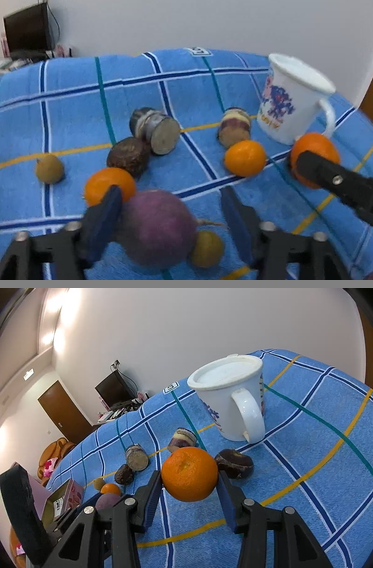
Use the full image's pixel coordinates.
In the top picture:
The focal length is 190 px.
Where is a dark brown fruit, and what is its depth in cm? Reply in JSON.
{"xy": [128, 157], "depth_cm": 15.4}
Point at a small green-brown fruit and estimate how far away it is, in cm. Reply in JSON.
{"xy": [50, 169], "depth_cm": 14.1}
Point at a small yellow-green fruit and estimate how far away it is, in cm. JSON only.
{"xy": [206, 250], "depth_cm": 10.7}
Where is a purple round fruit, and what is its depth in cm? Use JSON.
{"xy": [158, 228], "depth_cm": 9.3}
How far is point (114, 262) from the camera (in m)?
0.107
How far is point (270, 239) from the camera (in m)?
0.063
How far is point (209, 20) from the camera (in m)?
0.905
